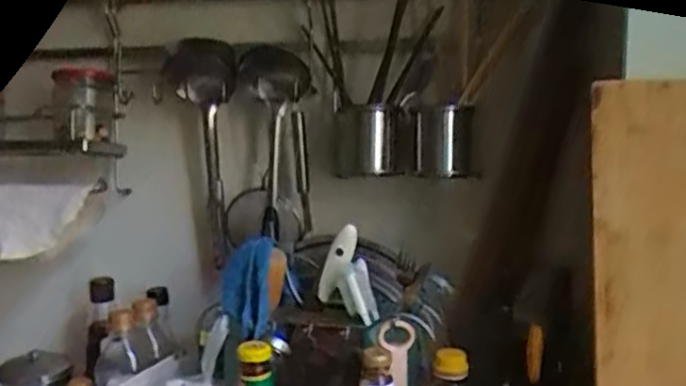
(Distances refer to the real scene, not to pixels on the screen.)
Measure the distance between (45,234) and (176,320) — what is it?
0.24 meters

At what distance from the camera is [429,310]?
0.86 metres

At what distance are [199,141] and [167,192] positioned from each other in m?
0.11

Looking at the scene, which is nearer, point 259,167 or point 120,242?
point 259,167

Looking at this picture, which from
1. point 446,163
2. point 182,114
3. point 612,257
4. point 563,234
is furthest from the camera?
point 182,114

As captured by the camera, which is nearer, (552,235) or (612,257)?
(612,257)

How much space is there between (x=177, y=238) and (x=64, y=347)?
0.25 metres

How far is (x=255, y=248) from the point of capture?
34.40 inches

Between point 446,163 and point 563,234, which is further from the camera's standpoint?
point 446,163

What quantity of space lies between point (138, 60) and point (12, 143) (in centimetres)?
21.8

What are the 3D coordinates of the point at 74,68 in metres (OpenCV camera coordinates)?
(-0.373, -0.174, 0.977)

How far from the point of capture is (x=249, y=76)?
3.148ft

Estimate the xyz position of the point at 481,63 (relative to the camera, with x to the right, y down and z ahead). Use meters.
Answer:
(0.166, -0.155, 0.841)

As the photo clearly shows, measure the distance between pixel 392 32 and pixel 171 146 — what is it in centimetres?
37.2

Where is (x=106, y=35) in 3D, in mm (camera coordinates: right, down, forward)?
(-340, -226, 1008)

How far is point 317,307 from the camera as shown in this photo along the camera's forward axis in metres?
0.90

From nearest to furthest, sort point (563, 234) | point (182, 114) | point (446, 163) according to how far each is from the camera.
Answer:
point (563, 234), point (446, 163), point (182, 114)

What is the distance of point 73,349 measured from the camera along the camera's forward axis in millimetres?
1081

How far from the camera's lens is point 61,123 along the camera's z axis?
96.8cm

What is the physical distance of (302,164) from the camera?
3.204ft

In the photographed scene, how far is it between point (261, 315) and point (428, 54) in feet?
1.37

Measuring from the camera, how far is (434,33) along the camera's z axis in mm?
947

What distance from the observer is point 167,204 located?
106.8 cm
